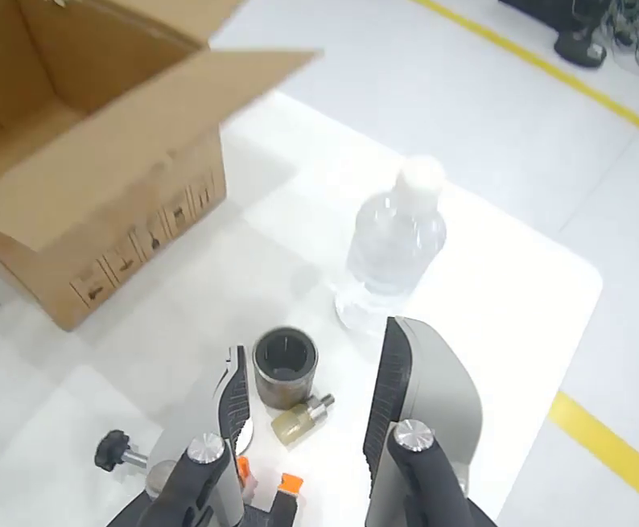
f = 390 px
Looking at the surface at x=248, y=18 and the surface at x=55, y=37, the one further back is the surface at x=248, y=18.
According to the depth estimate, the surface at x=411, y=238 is 11 inches from the camera.
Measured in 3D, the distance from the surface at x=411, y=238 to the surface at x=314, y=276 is 6 inches.
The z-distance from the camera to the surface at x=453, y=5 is 89 inches.
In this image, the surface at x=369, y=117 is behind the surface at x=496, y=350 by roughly 50 inches.
